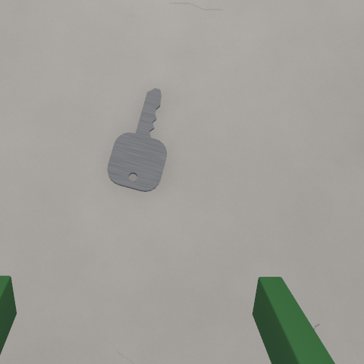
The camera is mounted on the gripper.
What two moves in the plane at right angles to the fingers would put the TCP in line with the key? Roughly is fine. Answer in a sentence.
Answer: The lateral and vertical move bringing the gripper in line with the key is 0cm right and 2cm up.
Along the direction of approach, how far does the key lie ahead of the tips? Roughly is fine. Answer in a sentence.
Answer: Projected onto the approach axis, the distance from the fingertips to the key comes to 7cm.
